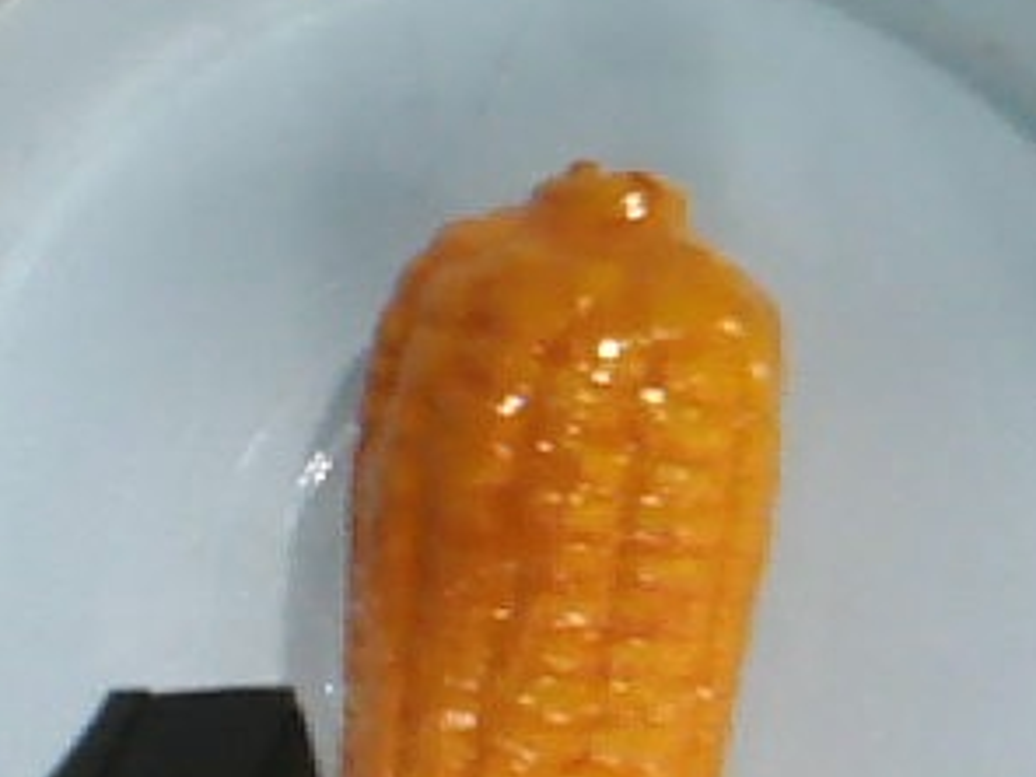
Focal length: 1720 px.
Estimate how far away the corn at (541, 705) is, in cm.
15.9
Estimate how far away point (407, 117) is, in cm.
19.6
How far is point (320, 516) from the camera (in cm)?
19.9
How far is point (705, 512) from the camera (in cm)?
15.6
